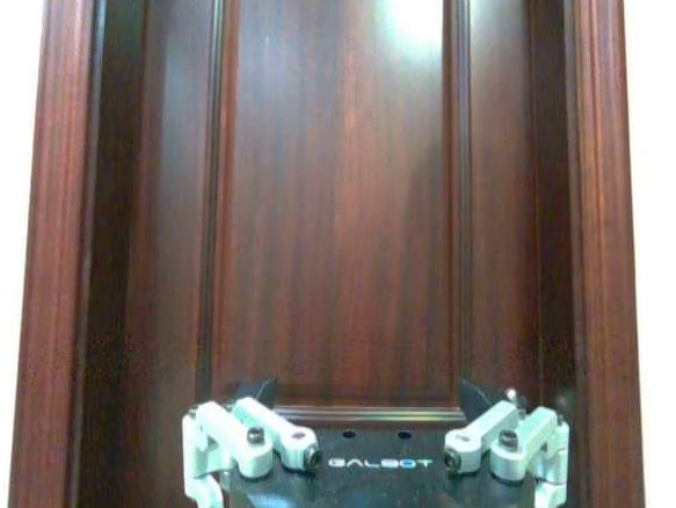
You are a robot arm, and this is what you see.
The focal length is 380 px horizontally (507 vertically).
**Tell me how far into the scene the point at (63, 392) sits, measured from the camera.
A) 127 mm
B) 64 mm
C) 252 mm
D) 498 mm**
D

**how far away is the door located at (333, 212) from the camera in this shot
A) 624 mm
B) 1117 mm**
A

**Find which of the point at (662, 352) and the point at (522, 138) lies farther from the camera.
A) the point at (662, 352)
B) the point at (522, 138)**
B

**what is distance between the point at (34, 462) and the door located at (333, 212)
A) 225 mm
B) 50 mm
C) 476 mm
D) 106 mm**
C

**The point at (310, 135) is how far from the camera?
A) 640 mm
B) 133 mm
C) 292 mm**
A

